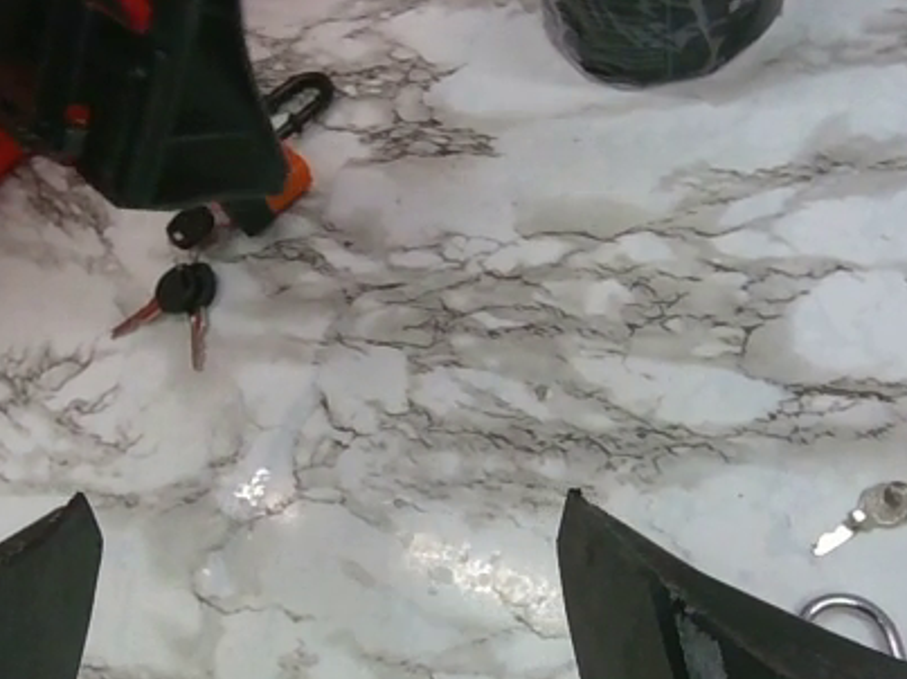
**The small silver key at pixel (892, 502) sits on which side of the fingers, left or right?**
Right

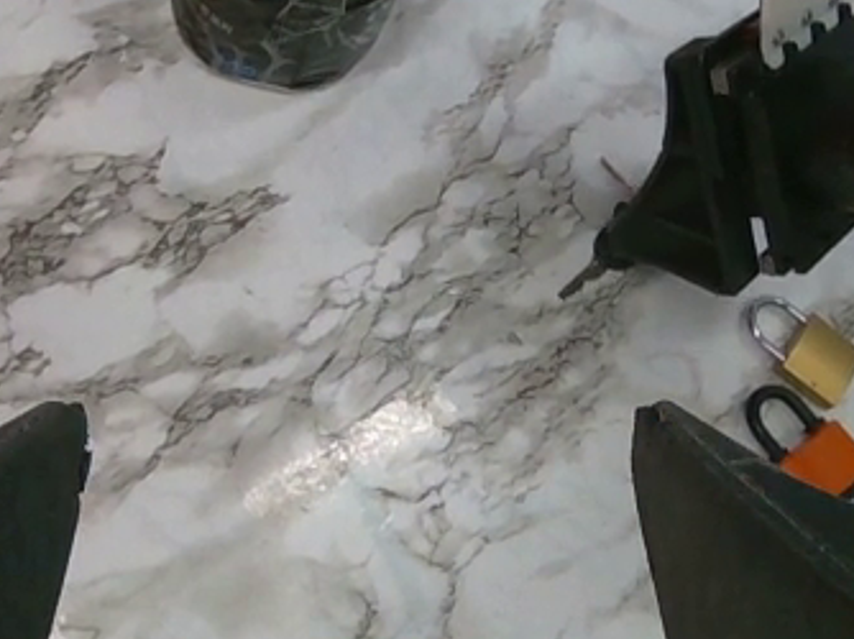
**The orange-and-black padlock at pixel (827, 456) sits on which side of the fingers, left or right?**
Right

